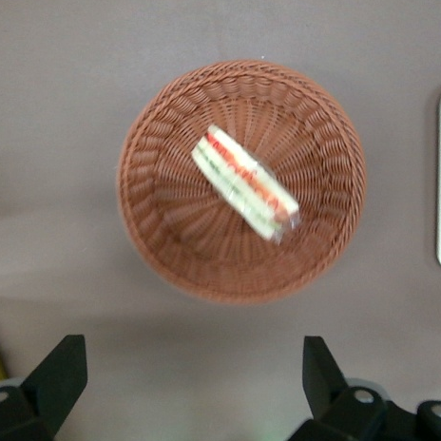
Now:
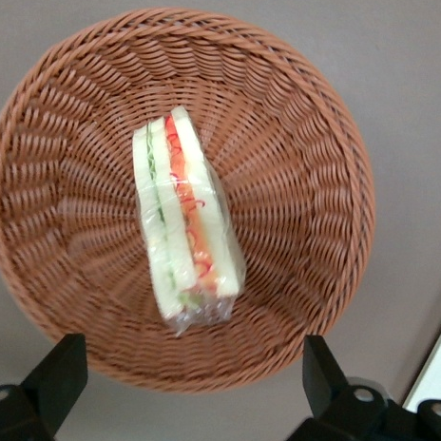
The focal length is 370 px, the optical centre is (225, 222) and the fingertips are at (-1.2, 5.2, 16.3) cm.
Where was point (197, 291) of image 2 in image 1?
[277, 218]
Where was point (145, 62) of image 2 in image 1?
[178, 110]
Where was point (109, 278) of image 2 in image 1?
[214, 247]
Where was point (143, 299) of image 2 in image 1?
[240, 251]
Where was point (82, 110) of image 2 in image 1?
[153, 156]
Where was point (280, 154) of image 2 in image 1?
[281, 121]
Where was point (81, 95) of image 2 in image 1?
[151, 148]
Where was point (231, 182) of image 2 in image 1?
[260, 152]
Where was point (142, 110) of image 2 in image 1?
[187, 138]
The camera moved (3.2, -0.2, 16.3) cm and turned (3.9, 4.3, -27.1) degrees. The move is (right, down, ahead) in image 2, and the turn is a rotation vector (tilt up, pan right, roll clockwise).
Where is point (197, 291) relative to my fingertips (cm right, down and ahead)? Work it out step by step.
Match in image 1: (277, 218)
Lens distortion: small
Without the rotation = (277, 218) rotated by (-3.9, -4.3, 27.1) degrees = (240, 260)
Shift in x = 240 − 197 = 43 px
Pixels from centre = 240 − 225 = 15 px
Depth = (focal length × move right − pixels from centre × move ahead) ÷ shift = (370 × 3.2 − 15 × 16.3) ÷ 43 = (1184 − 244.5) ÷ 43 = 939.5 ÷ 43 = 21.8 cm
Right of the camera = (x − centre x) × depth ÷ focal length = (197 − 225) × 21.8 ÷ 370 = -1.6 cm
Down from the camera = (y − centre y) × depth ÷ focal length = (291 − 222) × 21.8 ÷ 370 = 4.1 cm
Offset = (right, down, depth) − fingertips = (-1.6, 4.1, 21.8) − (-1.2, 5.2, 16.3) = (-0.4, -1.1, 5.5) cm
Would closing now pinch that exact spot? no
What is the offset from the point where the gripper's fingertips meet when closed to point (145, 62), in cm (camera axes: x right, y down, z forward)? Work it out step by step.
Match in image 1: (178, 110)
Lens distortion: small
Without the rotation = (178, 110) rotated by (-3.9, -4.3, 27.1) degrees = (202, 120)
Shift in y = 120 − 62 = 58 px
Pixels from centre = 120 − 222 = -102 px
Depth = (focal length × move down − pixels from centre × move ahead) ÷ shift = (370 × (-0.2) − (-102) × 16.3) ÷ 58 = (-74 − (-1662.6)) ÷ 58 = 1588.6 ÷ 58 = 27.4 cm
Right of the camera ≈ -5.9 cm
Down from the camera ≈ -12.0 cm
Offset = (right, down, depth) − fingertips = (-5.9, -12.0, 27.4) − (-1.2, 5.2, 16.3) = (-4.7, -17.2, 11.1) cm
Would closing now pinch that exact spot? no
